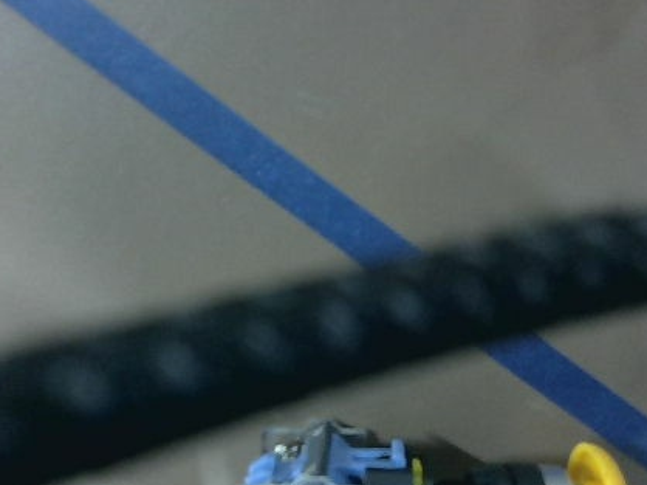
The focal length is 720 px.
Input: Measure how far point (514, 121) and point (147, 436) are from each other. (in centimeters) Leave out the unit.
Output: 10.5
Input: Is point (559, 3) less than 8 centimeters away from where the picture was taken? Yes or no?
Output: No
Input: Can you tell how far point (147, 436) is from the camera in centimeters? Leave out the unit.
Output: 16.0
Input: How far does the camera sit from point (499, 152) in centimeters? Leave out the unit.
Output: 15.2
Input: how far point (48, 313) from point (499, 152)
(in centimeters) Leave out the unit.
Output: 10.3
